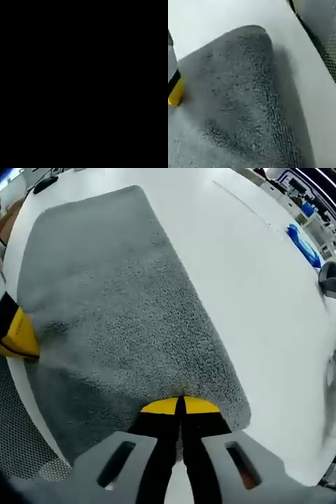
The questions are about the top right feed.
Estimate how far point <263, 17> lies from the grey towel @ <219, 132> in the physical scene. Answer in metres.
roughly 0.146 metres
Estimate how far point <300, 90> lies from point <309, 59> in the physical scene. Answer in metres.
roughly 0.032 metres
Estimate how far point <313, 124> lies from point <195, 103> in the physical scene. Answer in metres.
roughly 0.109 metres
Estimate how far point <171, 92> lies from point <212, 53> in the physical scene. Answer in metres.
roughly 0.062 metres
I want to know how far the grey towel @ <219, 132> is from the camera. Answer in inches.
roughly 5.8 inches
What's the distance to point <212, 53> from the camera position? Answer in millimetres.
roughly 196 millimetres
